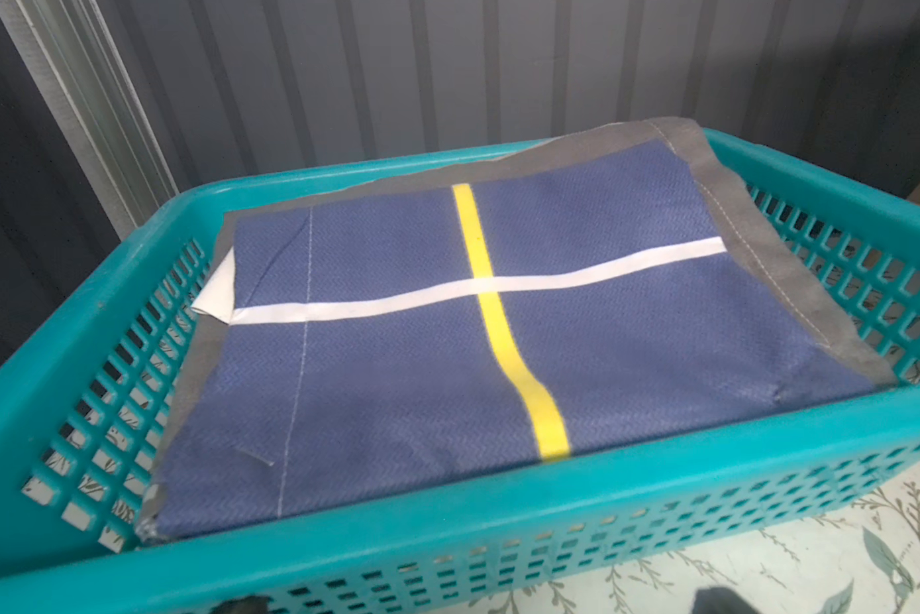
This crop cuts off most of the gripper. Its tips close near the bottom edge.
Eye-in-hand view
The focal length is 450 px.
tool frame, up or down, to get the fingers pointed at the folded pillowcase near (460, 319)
up
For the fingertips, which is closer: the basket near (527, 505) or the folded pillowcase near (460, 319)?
the basket
